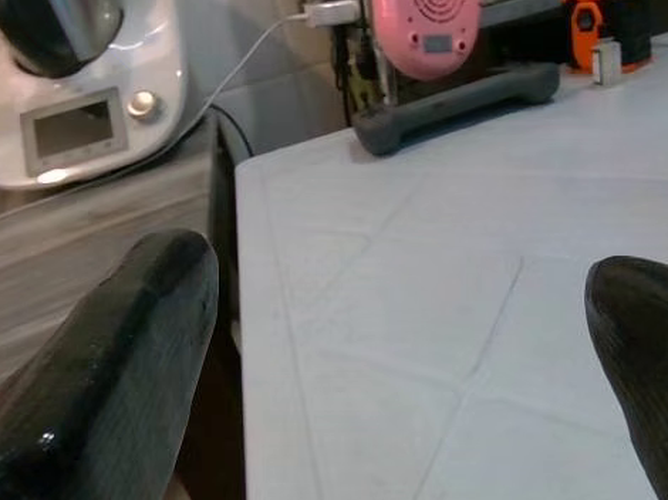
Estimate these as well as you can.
- Which is closest to the camera between the spot at pixel (488,388) and the spot at pixel (108,243)?
- The spot at pixel (488,388)
- Which is closest to the camera between the spot at pixel (452,388) and the spot at pixel (400,142)?
- The spot at pixel (452,388)
- Which is closest to the camera between the spot at pixel (105,108) and the spot at pixel (283,389)?
- The spot at pixel (283,389)
- Is the camera more than 60 cm away from the spot at pixel (383,370)?
- No
- Taking depth into account, what's the distance between the spot at pixel (488,388) and the spot at pixel (108,243)? Report lengths in centimetres.
- 38.3 cm
- What's the 3D distance the spot at pixel (400,142) to the spot at pixel (452,388)? Report lengths in centimetres.
- 36.2 cm
